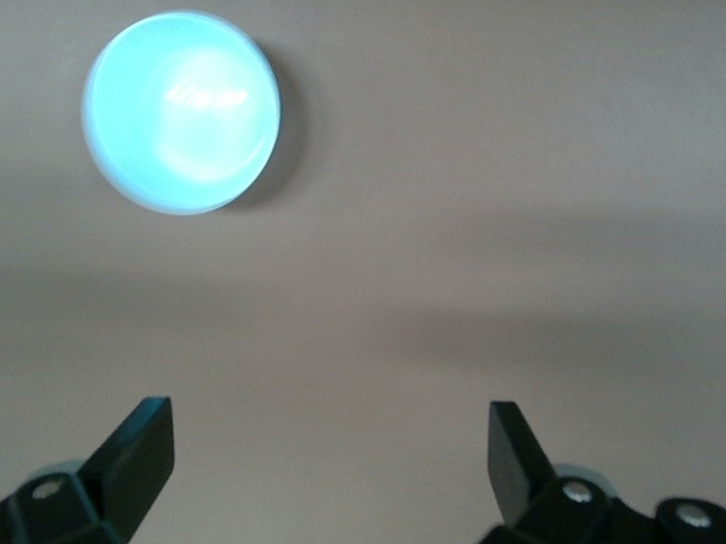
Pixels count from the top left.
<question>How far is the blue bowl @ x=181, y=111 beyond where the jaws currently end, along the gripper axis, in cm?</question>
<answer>21.7</answer>
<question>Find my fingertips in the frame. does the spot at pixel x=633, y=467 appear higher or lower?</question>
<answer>lower</answer>
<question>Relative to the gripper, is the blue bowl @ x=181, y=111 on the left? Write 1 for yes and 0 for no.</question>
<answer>1</answer>
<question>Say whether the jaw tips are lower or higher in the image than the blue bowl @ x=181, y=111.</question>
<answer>lower</answer>
